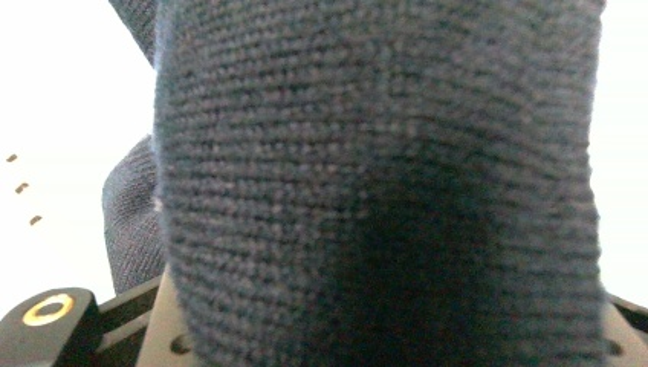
depth of the surface at (372, 300): 5 cm
depth of the knit fabric located at (382, 191): 5 cm
depth of the surface at (625, 25): 15 cm
depth of the surface at (462, 242): 5 cm
